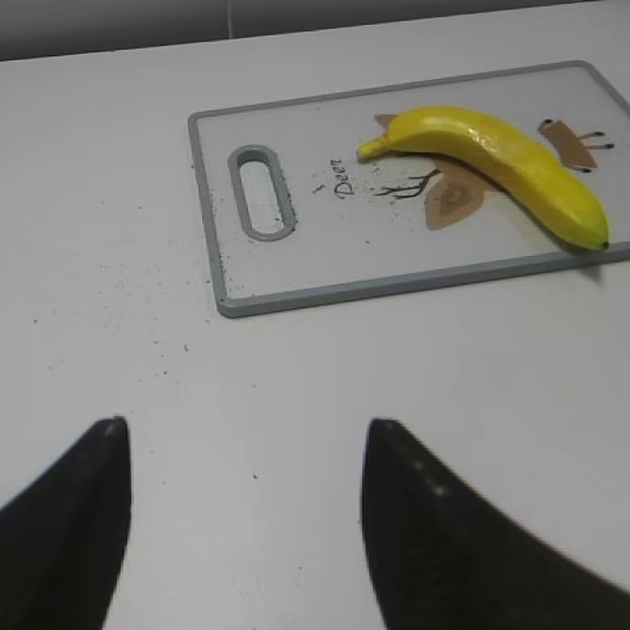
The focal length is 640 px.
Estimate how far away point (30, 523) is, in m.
0.082
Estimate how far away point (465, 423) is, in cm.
36.8
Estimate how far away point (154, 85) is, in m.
0.600
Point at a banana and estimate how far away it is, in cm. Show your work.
Position in the image: (486, 143)
Endpoints: (388, 124), (601, 207)
Span in pixels = √((601 − 388)² + (207 − 124)²) = 229 px
Physical span ≈ 16.1 cm
Distance = focal length × physical span / span in pixels = 640 × 16.1 / 229 = 45.0 cm
